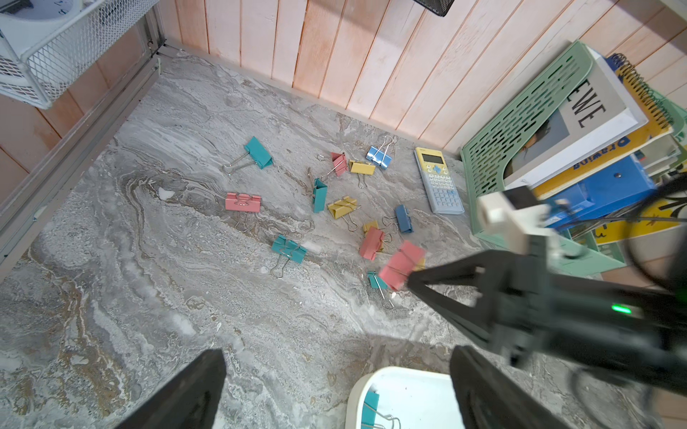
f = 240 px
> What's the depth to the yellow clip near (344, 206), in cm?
42.8 cm.
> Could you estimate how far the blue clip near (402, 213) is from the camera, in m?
0.466 m.
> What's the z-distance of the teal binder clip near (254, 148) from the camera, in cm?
42.5 cm.
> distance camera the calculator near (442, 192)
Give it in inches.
20.7 in.
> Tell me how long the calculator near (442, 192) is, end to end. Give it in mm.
161 mm.
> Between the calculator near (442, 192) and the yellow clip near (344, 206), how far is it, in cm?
24.0 cm.
